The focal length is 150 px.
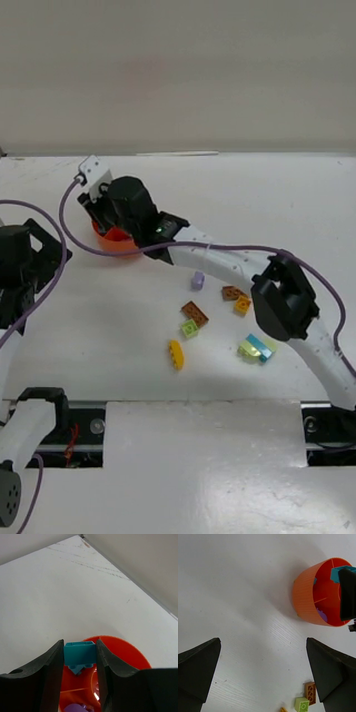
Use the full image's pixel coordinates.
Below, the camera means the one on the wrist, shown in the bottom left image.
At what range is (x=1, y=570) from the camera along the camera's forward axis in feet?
1.239

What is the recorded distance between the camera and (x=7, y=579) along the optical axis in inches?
14.46

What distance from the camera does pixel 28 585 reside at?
1.218 feet

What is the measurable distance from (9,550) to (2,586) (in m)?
0.110

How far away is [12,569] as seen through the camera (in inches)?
15.16

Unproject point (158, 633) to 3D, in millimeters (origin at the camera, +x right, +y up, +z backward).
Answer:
(175, -26, -373)

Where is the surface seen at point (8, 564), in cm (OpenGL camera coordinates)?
(-21.9, 15.8, -39.0)

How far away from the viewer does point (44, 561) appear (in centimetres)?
41.6

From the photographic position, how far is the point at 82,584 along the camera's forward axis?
0.403 m

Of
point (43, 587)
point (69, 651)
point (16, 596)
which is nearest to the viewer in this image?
point (69, 651)

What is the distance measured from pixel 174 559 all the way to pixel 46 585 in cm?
31.9

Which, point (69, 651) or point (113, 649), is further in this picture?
point (113, 649)

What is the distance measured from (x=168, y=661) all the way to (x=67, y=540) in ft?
1.516

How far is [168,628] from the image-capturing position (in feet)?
1.264

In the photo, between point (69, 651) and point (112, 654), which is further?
point (69, 651)

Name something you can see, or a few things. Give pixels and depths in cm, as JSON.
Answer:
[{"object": "cyan brick", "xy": [79, 653], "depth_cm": 14.2}]

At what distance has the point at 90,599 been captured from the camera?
38.3cm

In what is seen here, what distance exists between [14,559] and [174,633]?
473 mm
